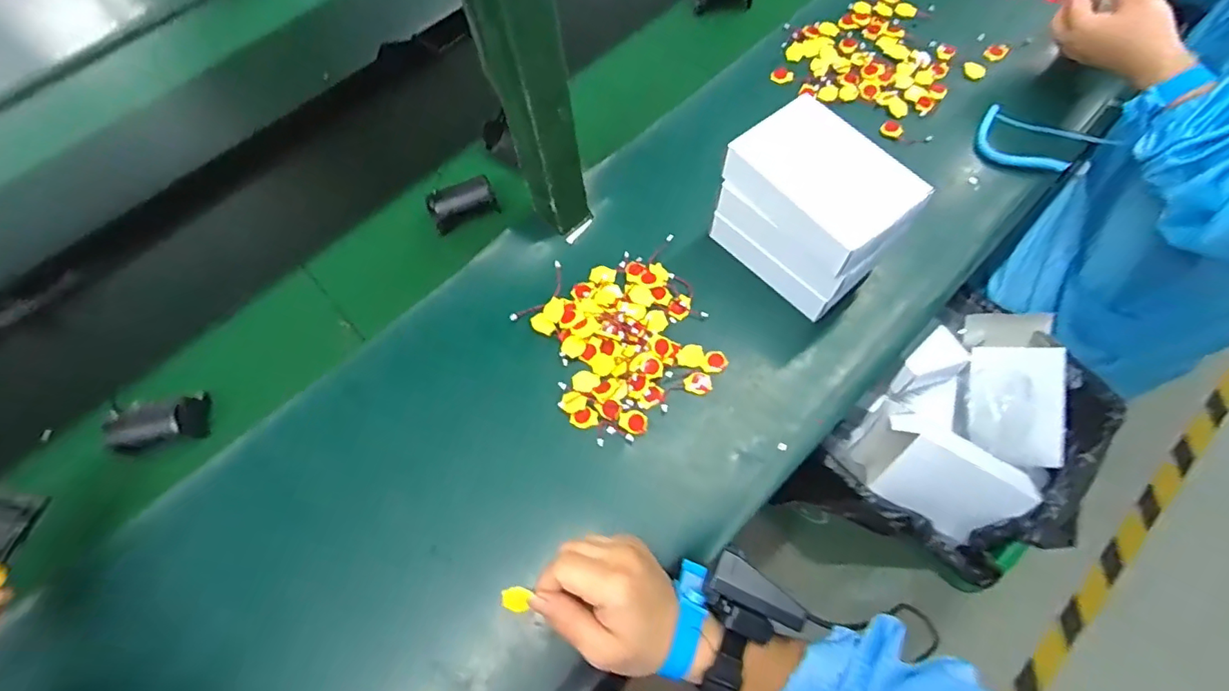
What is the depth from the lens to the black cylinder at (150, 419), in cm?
49.6
